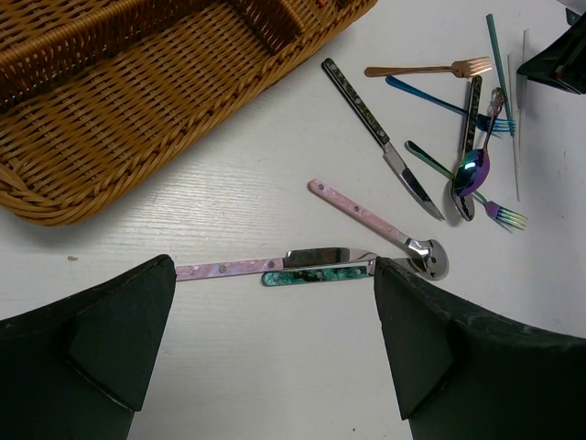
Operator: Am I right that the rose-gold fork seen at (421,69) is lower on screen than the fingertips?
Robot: No
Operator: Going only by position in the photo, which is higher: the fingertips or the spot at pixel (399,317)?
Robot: The fingertips
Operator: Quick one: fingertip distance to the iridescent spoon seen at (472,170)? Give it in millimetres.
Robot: 390mm
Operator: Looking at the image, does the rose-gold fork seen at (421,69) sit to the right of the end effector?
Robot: Yes
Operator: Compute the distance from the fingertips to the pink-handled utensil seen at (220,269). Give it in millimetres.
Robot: 178mm
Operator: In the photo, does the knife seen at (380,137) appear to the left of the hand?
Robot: No
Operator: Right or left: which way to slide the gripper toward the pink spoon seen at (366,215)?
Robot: Right
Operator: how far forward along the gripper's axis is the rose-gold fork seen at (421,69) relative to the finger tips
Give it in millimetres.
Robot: 365mm
